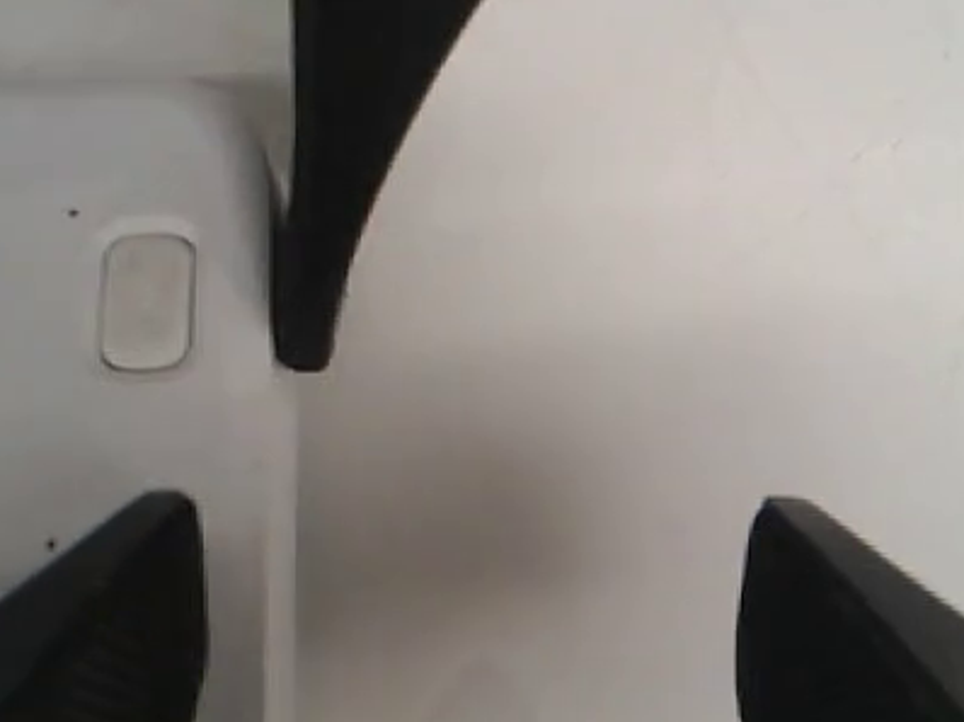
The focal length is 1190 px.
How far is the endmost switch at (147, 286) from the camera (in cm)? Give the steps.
Physical size ≈ 1.8 cm
Edge pixels: (147, 236), (147, 371)
Size in the image = 371 - 236 = 135 px
Distance = focal length × physical size / size in the image = 1190 × 1.8 / 135 = 15.9 cm
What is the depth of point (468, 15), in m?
0.123
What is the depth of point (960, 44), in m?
0.197
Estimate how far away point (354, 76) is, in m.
0.126
